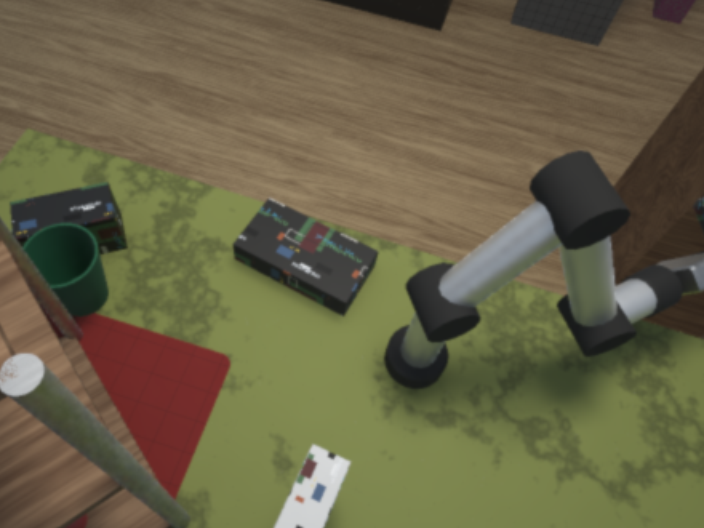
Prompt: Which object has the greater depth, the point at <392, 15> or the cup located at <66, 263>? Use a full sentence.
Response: In this photo, of the point at <392, 15> and the cup located at <66, 263>, the more distant one is the point at <392, 15>.

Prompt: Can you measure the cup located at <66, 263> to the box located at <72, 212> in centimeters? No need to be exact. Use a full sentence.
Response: A string stretched from the cup located at <66, 263> to the box located at <72, 212> would measure 7 centimetres.

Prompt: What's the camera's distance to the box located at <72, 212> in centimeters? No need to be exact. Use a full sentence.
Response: The box located at <72, 212> appears at a camera distance of 75 centimetres.

